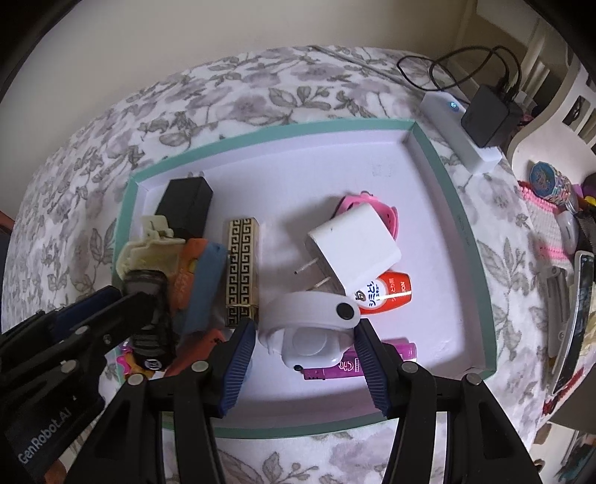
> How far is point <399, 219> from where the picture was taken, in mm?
173mm
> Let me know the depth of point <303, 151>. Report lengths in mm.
195mm
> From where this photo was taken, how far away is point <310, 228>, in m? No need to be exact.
0.18m
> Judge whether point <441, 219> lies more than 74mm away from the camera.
Yes
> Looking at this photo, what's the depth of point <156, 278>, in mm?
118mm
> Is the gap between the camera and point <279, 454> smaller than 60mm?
No
